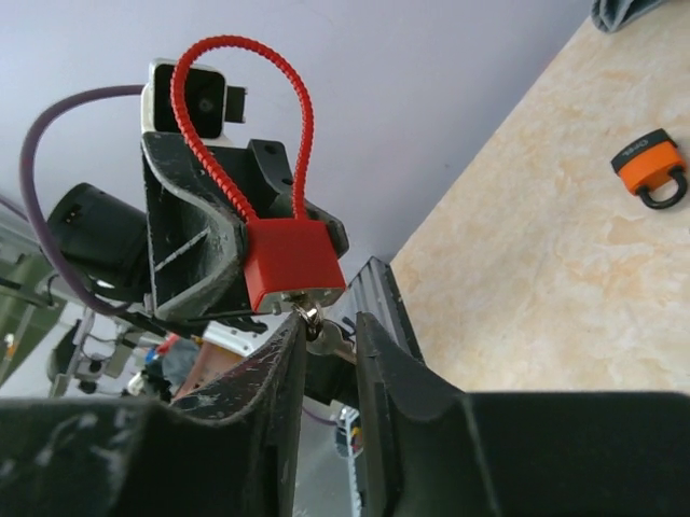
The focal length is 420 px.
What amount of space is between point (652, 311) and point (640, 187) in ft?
0.36

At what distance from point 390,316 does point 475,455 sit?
0.59 m

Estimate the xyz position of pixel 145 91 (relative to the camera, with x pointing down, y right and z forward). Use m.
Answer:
(-0.098, -0.114, 0.240)

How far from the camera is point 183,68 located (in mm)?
176

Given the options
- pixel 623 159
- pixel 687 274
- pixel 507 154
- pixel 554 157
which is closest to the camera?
pixel 687 274

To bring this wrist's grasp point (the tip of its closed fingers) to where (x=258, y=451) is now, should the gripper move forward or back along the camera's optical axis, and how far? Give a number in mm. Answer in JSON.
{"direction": "back", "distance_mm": 84}

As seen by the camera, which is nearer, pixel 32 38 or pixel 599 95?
pixel 599 95

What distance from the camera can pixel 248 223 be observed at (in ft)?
0.50

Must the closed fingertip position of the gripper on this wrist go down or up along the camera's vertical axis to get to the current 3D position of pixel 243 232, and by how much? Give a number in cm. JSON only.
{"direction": "up", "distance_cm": 3.0}

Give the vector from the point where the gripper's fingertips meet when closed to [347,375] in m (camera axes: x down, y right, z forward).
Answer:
(0.109, 0.007, 0.331)

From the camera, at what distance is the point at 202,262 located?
185 millimetres

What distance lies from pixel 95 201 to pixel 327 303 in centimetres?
21.1

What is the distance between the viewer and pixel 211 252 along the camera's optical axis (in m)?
0.17

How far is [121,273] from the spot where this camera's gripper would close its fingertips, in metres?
0.20

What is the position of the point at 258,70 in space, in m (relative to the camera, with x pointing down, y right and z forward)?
(-0.286, -0.129, 0.627)

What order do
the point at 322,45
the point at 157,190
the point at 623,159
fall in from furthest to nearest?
the point at 322,45 → the point at 623,159 → the point at 157,190

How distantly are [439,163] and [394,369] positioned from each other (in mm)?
672

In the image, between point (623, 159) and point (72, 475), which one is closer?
point (72, 475)

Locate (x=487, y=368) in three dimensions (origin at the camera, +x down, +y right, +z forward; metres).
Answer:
(0.105, 0.141, 0.414)

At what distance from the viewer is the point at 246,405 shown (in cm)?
7.0

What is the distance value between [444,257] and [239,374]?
1.702 ft

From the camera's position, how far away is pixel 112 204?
0.29 metres

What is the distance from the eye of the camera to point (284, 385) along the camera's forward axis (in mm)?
97

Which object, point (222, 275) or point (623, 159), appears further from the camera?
point (623, 159)

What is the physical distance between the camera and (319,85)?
0.65 meters

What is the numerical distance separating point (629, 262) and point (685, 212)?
52mm

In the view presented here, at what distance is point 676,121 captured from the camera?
1.200 feet
